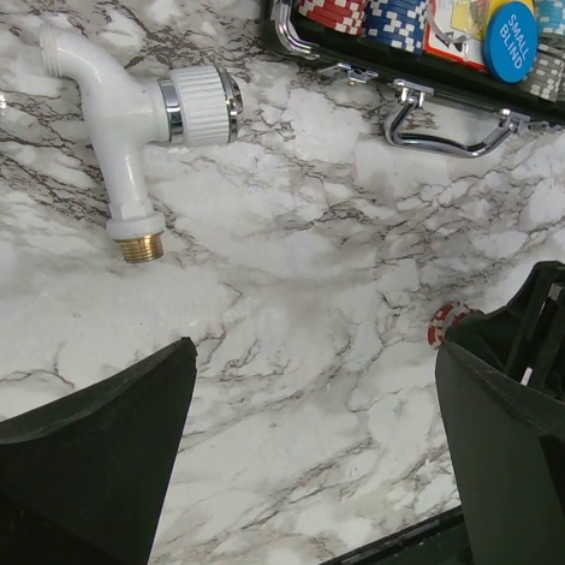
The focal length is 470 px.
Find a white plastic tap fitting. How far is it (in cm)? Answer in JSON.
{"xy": [128, 120], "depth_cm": 21.6}
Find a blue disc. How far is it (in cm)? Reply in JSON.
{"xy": [509, 39], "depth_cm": 31.6}
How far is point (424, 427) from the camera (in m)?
0.445
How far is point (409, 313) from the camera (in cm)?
39.1
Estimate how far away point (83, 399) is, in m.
0.096
